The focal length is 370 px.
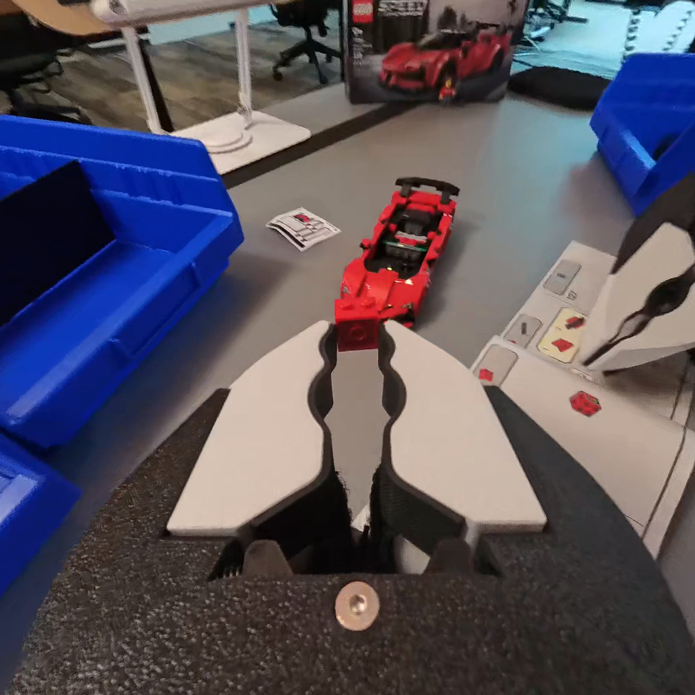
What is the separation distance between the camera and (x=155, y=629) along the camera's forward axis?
0.048 meters

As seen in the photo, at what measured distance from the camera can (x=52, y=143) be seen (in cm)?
31.9

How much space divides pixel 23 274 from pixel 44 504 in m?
0.222

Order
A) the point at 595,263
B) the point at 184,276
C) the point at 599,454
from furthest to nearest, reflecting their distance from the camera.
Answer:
1. the point at 595,263
2. the point at 184,276
3. the point at 599,454

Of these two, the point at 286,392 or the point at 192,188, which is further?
the point at 192,188

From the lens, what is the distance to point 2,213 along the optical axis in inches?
10.99

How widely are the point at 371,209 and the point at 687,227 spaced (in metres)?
0.278

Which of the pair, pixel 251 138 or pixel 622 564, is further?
pixel 251 138

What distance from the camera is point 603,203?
0.404 m

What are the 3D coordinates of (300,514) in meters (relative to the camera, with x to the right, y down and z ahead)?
(-0.009, 0.032, 0.069)

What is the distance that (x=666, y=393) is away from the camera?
24.5 cm

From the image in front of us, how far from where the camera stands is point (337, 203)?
0.421 metres

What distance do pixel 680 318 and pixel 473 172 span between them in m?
0.333

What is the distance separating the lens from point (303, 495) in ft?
0.225

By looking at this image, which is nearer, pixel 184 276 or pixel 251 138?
pixel 184 276

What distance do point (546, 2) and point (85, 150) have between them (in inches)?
193.94

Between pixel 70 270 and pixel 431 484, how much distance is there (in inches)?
15.31

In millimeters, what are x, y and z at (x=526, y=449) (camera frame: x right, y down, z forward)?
(38, 21, 76)

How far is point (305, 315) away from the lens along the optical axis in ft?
1.008

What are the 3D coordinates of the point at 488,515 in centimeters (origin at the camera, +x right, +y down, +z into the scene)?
(2.5, 3.0, 6.4)

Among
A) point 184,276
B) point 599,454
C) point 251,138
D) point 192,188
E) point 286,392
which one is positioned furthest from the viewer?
point 251,138

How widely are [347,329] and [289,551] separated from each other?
0.081 m

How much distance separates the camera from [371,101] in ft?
2.068
